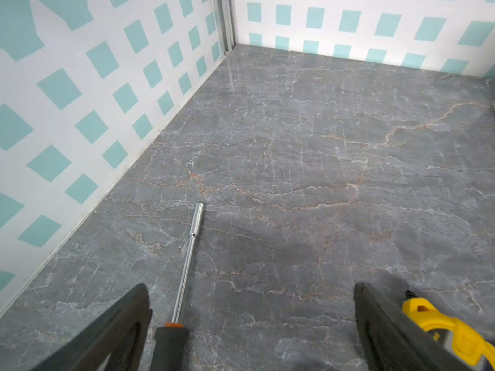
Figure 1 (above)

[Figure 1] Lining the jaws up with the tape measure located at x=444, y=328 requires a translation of 12.4 cm right and 5.0 cm down.
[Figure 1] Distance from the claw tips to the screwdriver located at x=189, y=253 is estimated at 11.0 cm.
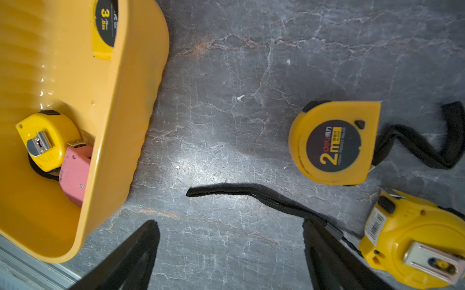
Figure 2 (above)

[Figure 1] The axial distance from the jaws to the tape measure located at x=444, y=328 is 1.5 cm.
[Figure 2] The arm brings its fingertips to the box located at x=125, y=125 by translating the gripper 8.2 cm left, 4.1 cm up and 5.5 cm forward.
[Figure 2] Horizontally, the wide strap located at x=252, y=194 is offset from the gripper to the right.
